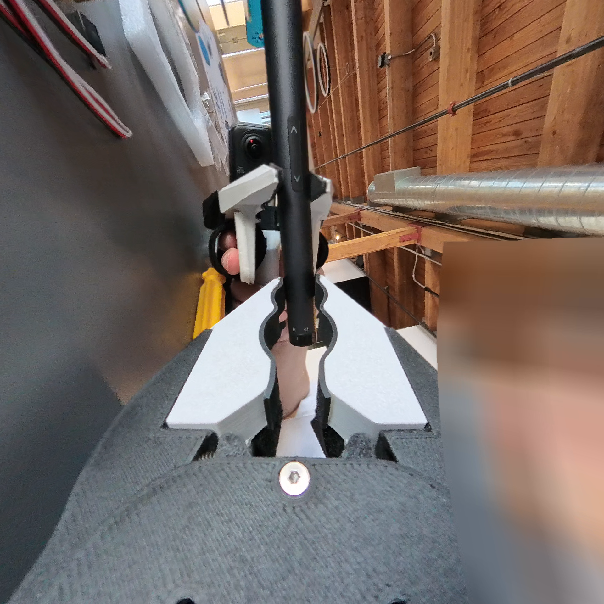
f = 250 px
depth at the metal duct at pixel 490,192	72.1 inches
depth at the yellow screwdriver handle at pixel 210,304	6.8 inches
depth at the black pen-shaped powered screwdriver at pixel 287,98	4.1 inches
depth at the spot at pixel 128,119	5.5 inches
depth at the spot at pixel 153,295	5.0 inches
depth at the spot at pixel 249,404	2.7 inches
